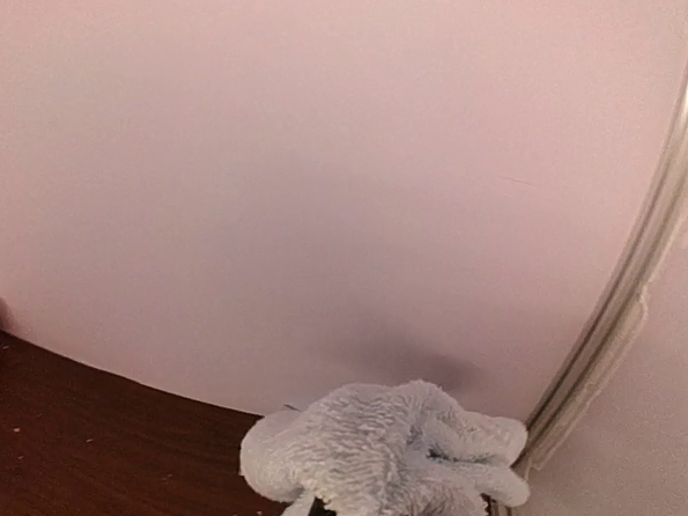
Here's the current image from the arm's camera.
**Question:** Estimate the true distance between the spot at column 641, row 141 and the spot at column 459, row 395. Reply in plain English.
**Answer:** That's roughly 393mm.

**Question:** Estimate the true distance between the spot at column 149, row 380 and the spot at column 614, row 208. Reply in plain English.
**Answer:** That's roughly 694mm.

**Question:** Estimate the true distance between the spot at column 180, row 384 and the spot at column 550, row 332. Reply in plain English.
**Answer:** That's roughly 539mm.

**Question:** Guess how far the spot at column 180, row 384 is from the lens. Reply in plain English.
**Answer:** Somewhere near 560mm.

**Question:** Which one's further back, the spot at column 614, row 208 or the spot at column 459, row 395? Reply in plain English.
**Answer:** I'd go with the spot at column 459, row 395.

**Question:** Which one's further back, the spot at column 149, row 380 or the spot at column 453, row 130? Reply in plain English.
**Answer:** The spot at column 149, row 380 lies farther out.

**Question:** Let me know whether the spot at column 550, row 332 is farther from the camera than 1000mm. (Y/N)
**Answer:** N.

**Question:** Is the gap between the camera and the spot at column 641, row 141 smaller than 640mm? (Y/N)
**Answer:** Y.

